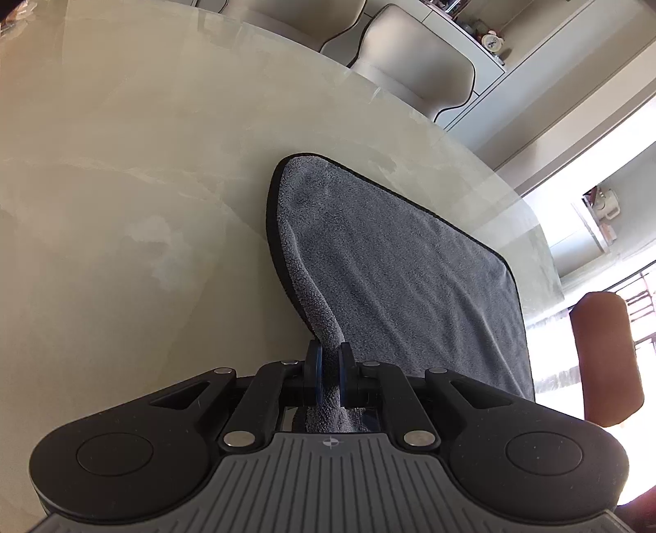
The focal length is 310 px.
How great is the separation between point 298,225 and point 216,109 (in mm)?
159

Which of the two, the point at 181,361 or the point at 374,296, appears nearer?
the point at 181,361

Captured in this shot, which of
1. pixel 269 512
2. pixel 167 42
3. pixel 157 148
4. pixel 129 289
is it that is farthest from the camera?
pixel 167 42

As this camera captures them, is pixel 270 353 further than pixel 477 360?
No

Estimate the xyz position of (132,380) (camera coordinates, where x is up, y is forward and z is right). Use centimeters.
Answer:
(-6.3, 14.2, -11.6)

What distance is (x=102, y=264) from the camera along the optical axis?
0.16m

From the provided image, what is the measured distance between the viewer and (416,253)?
31.2 centimetres

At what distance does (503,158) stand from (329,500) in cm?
172.3

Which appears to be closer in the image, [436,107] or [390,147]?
[390,147]

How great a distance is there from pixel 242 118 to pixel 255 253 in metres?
0.16

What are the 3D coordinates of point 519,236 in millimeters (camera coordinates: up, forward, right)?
(72, 544, 386)

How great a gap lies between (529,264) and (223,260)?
0.56m

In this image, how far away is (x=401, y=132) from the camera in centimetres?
44.8

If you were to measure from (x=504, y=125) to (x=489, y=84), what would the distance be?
0.801ft

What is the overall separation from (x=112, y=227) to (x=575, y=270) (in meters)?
2.81

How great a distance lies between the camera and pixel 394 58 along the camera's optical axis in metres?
0.87

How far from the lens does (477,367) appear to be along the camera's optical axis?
0.943 feet

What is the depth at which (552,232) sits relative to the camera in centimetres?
166.9

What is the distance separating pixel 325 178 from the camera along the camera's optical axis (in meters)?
0.29

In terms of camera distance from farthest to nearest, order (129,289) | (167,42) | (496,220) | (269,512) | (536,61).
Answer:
(536,61)
(496,220)
(167,42)
(129,289)
(269,512)

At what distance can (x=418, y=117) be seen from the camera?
0.53m

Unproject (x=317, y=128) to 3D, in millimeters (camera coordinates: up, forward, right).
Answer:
(169, 335, -17)

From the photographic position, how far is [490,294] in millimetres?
359
